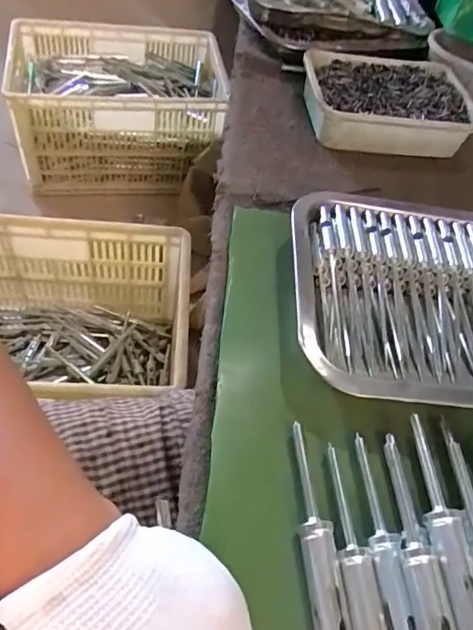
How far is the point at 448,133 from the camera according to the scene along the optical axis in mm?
508

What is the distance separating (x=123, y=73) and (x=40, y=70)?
183mm

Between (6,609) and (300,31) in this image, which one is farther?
(300,31)

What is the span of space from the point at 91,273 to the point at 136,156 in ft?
1.220

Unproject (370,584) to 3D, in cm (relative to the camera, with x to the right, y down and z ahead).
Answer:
(7.0, 14.1, 26.6)

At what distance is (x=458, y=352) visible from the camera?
37.4 centimetres

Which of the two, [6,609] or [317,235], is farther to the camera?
[317,235]

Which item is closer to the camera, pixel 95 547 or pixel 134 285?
pixel 95 547

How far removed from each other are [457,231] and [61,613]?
376 mm

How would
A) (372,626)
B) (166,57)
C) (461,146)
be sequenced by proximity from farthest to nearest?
(166,57), (461,146), (372,626)

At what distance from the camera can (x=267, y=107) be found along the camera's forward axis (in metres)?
0.509

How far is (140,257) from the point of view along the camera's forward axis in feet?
2.874

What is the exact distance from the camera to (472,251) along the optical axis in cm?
40.8

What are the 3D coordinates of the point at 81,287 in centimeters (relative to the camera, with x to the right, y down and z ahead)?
(-28.1, -5.0, 93.2)

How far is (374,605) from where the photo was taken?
0.857 ft

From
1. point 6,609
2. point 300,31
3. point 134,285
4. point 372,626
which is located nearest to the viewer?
point 6,609

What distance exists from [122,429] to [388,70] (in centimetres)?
46.3

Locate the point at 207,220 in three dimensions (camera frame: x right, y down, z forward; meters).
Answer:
(-0.063, -0.210, 1.136)

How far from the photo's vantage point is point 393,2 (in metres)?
0.677

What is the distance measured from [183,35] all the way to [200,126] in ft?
0.656

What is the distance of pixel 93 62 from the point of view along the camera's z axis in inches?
46.43

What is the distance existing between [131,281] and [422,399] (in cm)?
69.1

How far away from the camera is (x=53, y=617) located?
19.1 cm
